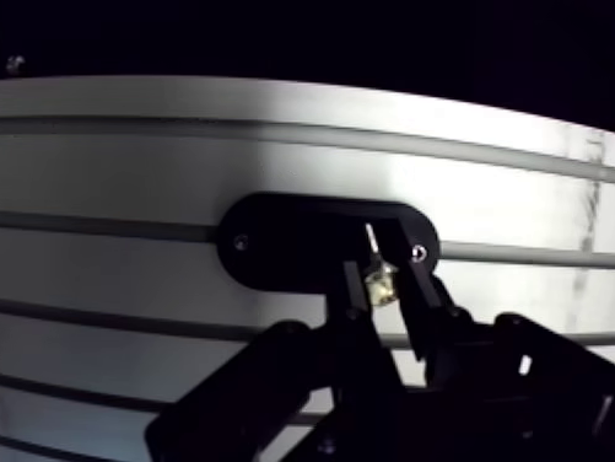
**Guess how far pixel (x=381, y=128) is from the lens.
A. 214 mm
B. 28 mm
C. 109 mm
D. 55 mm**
A

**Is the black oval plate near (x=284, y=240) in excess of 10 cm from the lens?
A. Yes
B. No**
A

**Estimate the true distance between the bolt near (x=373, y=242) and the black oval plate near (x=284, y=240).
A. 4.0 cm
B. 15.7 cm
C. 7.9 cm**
A

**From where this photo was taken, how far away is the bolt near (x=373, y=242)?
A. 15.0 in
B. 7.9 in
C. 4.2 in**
B

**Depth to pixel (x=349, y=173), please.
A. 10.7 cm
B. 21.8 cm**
B

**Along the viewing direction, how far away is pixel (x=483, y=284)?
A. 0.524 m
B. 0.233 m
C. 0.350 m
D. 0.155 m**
B

